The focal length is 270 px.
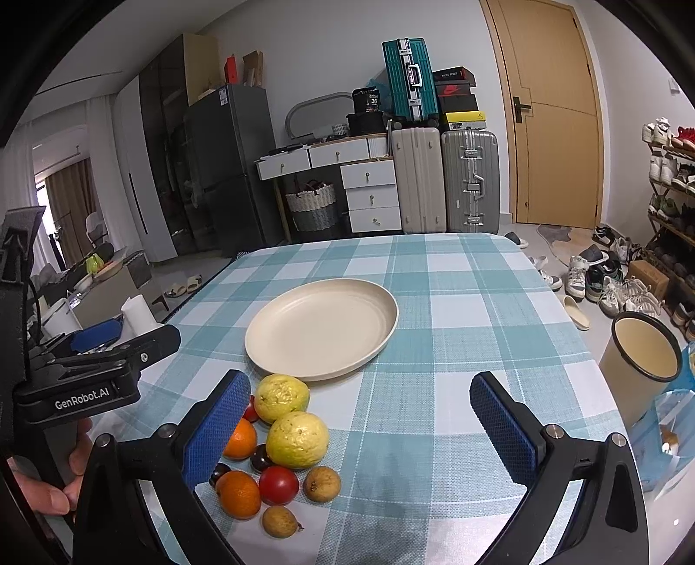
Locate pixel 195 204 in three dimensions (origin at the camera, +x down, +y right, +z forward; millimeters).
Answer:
(-910, -1550, 2048)

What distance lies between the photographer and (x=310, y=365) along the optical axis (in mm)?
293

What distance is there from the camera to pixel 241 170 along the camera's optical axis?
167.1 cm

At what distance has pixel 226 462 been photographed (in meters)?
0.195

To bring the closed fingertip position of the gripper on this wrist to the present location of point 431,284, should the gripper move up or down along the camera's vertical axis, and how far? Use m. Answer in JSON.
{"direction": "up", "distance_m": 0.062}

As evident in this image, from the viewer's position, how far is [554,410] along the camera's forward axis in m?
0.185

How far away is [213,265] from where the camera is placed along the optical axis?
6.848ft

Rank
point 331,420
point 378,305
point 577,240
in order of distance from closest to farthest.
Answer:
point 331,420 < point 378,305 < point 577,240

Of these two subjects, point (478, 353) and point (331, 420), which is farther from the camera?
point (478, 353)

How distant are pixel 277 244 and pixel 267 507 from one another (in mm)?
2130

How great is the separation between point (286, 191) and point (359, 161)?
28.84 inches

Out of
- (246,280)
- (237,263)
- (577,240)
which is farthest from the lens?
(577,240)

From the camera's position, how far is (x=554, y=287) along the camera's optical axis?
103.1 cm

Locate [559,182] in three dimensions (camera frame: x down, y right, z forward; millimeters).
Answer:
(-971, 1638, 1571)

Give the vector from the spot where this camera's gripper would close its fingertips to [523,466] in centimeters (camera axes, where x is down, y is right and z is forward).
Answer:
(1.3, 4.8, -7.2)

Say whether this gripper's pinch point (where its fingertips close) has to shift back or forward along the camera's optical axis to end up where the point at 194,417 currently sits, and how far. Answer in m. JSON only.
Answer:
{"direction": "back", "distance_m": 0.060}

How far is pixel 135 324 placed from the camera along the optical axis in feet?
1.603

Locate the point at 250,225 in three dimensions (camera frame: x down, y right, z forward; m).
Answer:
(-0.593, -0.860, 1.919)

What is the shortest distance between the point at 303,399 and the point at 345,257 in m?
0.370

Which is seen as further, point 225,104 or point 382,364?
point 225,104

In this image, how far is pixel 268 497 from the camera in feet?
0.488

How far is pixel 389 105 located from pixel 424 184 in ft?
2.028

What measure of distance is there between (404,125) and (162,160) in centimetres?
228.8

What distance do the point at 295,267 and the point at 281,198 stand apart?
5.153 feet

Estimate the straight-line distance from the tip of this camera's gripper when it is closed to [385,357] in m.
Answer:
0.168

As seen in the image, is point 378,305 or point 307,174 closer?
point 378,305

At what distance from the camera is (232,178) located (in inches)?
67.85
